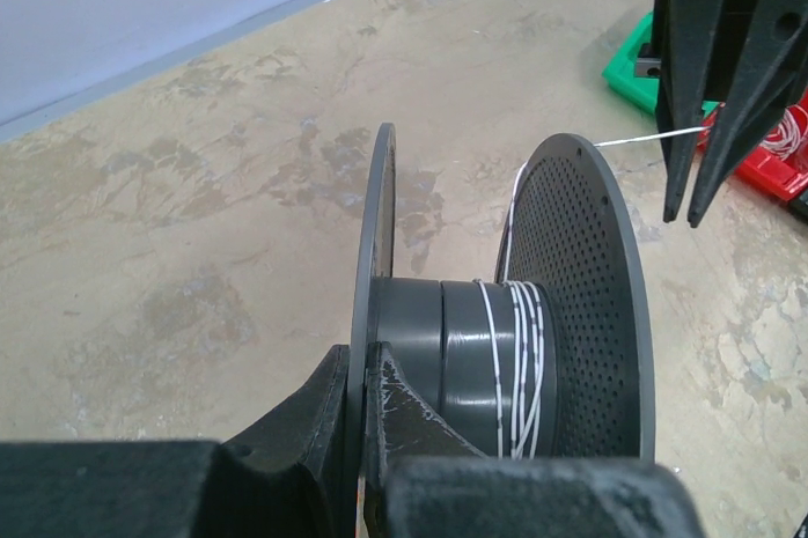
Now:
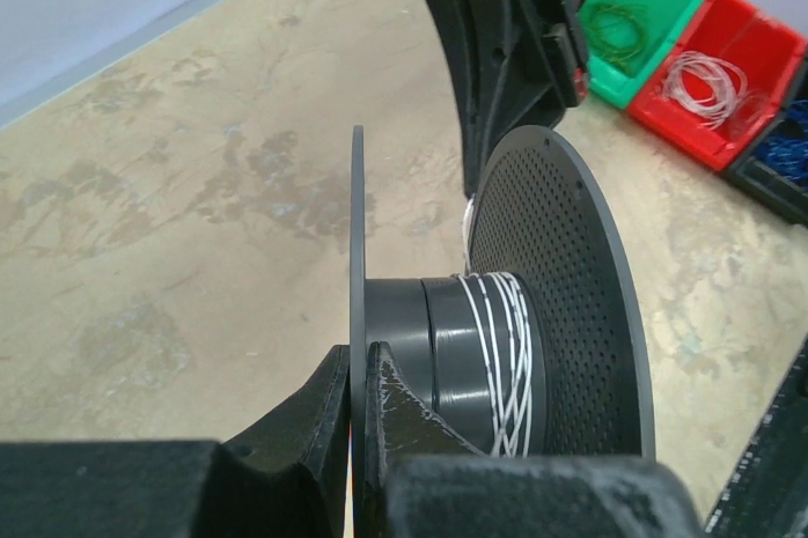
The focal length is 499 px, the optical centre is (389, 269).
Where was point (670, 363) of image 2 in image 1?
[738, 388]
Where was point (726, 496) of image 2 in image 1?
[802, 534]
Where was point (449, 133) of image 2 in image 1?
[516, 144]
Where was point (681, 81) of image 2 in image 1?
hidden
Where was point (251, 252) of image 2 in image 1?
[319, 237]
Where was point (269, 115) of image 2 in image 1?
[343, 112]
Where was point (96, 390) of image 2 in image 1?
[158, 353]
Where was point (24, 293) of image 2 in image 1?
[98, 253]
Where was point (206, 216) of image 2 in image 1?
[278, 199]
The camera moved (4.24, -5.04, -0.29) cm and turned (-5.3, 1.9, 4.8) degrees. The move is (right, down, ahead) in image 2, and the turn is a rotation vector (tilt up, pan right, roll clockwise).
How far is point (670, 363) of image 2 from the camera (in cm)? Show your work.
In image 1: (738, 388)
Lens distortion: small
Corrected for the turn = (738, 388) rotated by (5.3, -1.9, -4.8) degrees = (716, 310)
Shift in y = 310 - 363 = -53 px
Pixels from centre = 310 - 269 = 41 px
Depth = (focal length · move down - pixels from centre · move ahead) / shift = (499 · (-5.04) - 41 · (-0.29)) / (-53) = (-2514.96 - (-11.89)) / (-53) = -2503.07 / (-53) = 47.2 cm
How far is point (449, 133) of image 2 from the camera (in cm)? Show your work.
In image 1: (516, 144)
Lens distortion: small
Corrected for the turn = (516, 144) rotated by (5.3, -1.9, -4.8) degrees = (489, 85)
Shift in y = 85 - 133 = -48 px
Pixels from centre = 85 - 269 = -184 px
Depth = (focal length · move down - pixels from centre · move ahead) / shift = (499 · (-5.04) - (-184) · (-0.29)) / (-48) = (-2514.96 - 53.36) / (-48) = -2568.32 / (-48) = 53.5 cm
